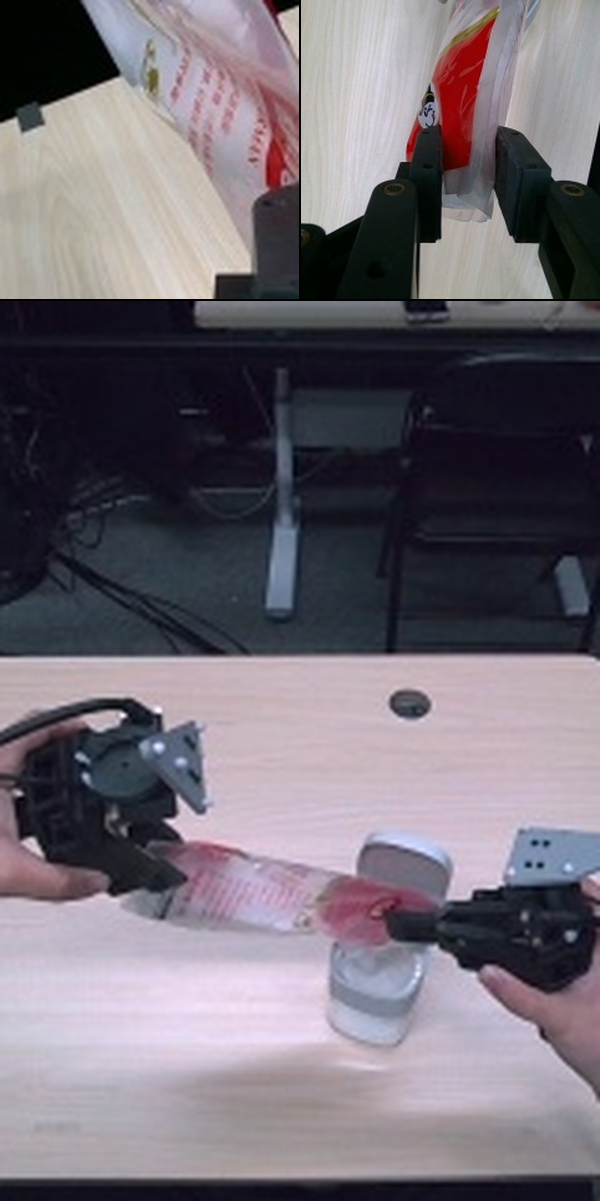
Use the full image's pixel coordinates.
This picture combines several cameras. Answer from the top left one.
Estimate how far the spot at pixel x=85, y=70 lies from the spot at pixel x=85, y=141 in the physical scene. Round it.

82 cm

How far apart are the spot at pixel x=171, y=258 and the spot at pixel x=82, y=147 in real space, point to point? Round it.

17 cm

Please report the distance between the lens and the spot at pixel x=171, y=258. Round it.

38 cm

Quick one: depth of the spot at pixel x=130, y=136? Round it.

51 cm

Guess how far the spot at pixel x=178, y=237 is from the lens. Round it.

39 cm

